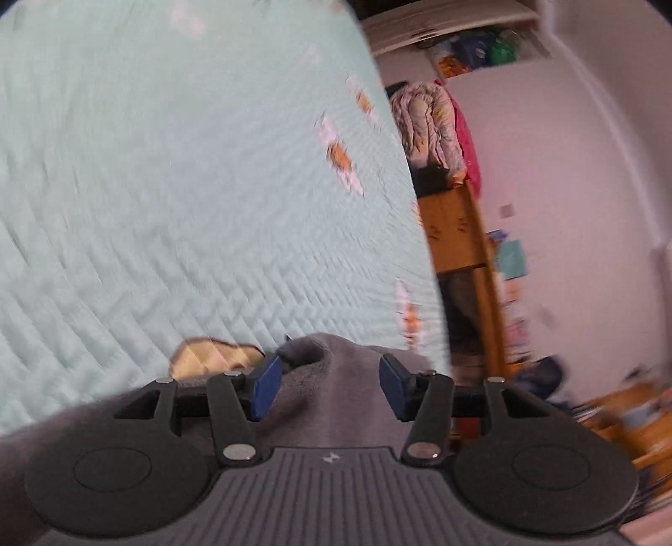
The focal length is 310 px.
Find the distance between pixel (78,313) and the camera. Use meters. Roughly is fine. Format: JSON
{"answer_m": 0.10}
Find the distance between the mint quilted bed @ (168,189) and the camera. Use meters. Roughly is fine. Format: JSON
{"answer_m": 0.16}
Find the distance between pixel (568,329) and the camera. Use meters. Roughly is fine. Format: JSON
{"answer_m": 1.55}
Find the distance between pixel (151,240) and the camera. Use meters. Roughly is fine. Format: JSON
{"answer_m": 0.15}
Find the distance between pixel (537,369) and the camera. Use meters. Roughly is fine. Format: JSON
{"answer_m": 1.35}
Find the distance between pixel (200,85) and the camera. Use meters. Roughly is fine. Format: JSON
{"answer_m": 0.20}
